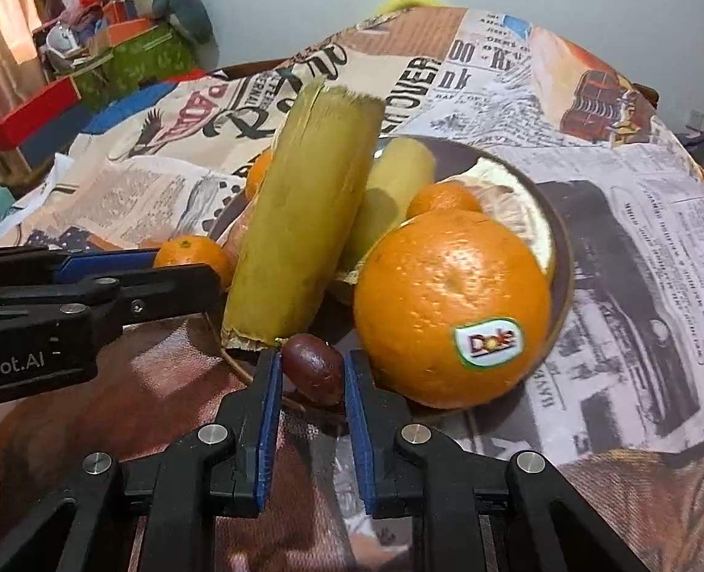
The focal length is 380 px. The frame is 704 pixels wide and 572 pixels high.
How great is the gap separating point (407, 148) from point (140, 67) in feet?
4.87

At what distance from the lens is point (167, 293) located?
0.12m

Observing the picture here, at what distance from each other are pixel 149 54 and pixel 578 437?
5.528 feet

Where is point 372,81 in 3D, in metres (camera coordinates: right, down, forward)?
(0.031, -0.248, 0.415)

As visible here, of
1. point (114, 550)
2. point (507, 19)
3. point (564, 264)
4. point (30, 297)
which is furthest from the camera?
point (507, 19)

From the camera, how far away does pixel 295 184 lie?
0.13m

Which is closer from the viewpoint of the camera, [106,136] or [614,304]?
[614,304]

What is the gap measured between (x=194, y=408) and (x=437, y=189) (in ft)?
0.46

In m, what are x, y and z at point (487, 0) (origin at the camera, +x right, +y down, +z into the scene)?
(0.517, -0.991, 1.000)

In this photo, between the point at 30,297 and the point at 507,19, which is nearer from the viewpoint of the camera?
the point at 30,297

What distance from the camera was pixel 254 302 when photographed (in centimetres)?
13.6

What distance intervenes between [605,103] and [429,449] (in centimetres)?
46.1

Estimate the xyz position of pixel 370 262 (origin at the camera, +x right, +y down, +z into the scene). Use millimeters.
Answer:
(6, -8, 124)

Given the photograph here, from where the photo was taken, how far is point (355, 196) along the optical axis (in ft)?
0.45

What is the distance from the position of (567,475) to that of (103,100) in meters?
1.78

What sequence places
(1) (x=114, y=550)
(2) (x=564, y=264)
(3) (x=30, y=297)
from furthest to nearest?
(2) (x=564, y=264) → (3) (x=30, y=297) → (1) (x=114, y=550)

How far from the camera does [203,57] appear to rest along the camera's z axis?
55.71 inches

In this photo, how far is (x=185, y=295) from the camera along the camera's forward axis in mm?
123

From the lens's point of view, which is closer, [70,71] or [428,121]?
[428,121]

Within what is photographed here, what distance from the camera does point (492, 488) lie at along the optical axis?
66 millimetres

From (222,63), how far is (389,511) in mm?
1844

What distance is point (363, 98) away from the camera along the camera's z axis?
127 millimetres

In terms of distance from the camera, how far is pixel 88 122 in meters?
0.85
